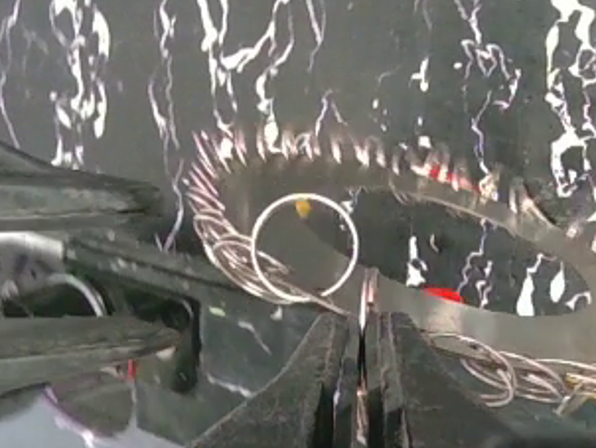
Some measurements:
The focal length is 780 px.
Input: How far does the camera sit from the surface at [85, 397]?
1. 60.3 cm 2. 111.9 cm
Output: 1
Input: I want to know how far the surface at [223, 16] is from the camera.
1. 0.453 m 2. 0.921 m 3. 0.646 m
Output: 1
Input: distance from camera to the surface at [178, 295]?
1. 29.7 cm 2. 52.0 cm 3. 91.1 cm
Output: 2
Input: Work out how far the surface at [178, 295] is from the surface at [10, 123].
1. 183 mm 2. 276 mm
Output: 1
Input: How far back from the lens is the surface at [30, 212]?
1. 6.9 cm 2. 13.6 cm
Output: 2
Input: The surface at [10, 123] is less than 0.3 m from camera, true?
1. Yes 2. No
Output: 2
